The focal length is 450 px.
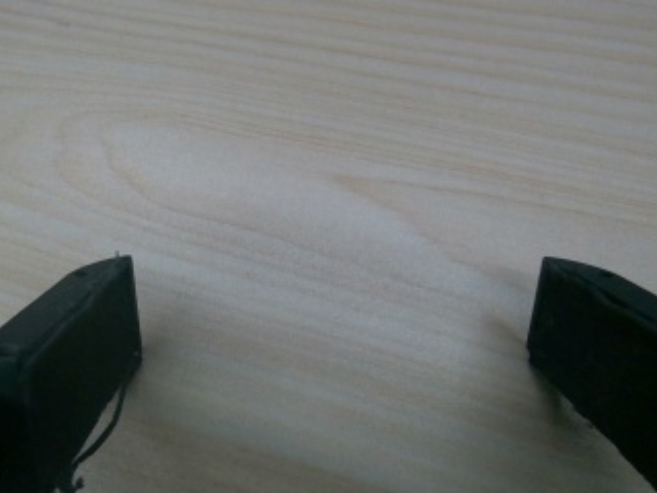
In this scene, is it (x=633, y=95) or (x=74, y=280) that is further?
(x=633, y=95)

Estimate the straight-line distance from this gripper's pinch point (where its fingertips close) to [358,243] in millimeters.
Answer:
11

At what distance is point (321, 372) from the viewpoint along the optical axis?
0.322ft

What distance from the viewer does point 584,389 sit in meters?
0.078

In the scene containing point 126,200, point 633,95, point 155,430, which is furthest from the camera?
point 633,95

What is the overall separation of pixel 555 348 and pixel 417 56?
0.104m

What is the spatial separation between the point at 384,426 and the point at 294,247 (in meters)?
0.046

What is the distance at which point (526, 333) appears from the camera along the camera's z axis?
0.106m

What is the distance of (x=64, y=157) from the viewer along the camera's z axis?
12.1cm

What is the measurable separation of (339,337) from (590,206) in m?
0.077

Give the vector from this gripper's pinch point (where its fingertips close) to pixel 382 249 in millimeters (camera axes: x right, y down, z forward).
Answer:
(14, -6, 1)

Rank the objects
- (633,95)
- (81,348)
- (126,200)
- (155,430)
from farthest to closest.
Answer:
(633,95)
(126,200)
(155,430)
(81,348)

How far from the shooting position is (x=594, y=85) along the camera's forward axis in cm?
14.6

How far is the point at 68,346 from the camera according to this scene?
0.197 ft

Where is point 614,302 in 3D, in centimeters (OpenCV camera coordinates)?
(4.4, 0.9, 7.2)

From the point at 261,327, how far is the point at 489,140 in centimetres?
8.5

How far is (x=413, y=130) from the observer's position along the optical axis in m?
0.133

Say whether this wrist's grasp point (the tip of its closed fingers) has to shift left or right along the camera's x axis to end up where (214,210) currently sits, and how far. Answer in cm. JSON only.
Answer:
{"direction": "left", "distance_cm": 3.0}

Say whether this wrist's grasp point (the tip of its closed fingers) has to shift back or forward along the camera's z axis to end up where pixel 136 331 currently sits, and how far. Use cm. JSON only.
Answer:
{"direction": "back", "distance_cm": 2.9}

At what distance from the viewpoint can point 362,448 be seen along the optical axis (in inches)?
3.60

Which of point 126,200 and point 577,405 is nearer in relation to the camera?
point 577,405

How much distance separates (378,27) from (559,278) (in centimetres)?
11.1

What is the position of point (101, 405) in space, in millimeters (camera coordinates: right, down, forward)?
(-37, 26, 70)

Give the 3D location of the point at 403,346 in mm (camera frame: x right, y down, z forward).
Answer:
(17, 22, 102)

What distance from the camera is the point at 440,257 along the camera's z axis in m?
0.114

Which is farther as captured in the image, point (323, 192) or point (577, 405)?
point (323, 192)

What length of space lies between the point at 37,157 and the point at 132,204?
0.034 m
